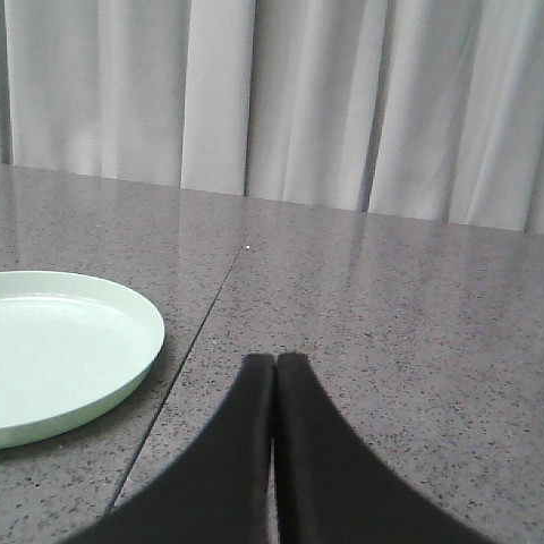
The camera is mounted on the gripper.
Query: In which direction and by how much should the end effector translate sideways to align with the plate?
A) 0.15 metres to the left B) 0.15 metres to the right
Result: A
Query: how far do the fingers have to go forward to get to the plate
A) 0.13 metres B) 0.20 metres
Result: B
